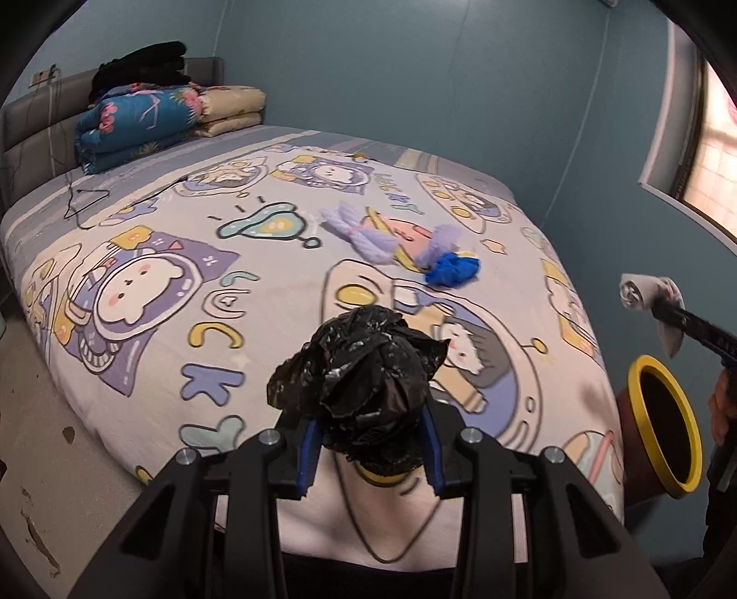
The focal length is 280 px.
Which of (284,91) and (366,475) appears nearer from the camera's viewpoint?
(366,475)

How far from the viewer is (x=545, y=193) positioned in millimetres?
1402

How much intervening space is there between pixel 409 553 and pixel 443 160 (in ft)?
5.595

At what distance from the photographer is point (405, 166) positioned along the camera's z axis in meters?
1.071

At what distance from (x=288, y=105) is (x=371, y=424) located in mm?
2116

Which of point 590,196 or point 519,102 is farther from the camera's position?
point 519,102

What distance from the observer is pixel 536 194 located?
56.21 inches

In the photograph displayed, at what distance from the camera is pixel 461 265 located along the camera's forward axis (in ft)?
1.253

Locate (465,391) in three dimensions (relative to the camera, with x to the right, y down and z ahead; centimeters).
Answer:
(8.9, 7.3, 24.5)

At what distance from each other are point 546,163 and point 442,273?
5.219 feet

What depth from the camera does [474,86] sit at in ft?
3.784

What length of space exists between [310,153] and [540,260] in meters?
0.738

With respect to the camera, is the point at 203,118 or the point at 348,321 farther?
the point at 203,118

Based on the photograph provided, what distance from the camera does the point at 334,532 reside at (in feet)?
0.505

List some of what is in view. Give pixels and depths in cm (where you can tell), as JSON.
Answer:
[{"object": "blue wad", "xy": [454, 270], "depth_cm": 36.7}, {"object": "cartoon-print bedspread", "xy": [184, 258], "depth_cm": 32.2}, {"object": "window", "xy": [714, 152]}, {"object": "rag", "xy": [645, 295]}, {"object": "crumpled black plastic bag", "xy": [364, 373], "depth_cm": 9.4}, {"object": "black cable", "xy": [88, 203]}]

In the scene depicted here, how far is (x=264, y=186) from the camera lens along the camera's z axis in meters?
0.539

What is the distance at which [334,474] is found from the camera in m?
0.178

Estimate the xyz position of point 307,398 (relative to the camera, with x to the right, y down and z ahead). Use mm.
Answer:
(-21, 29, 93)
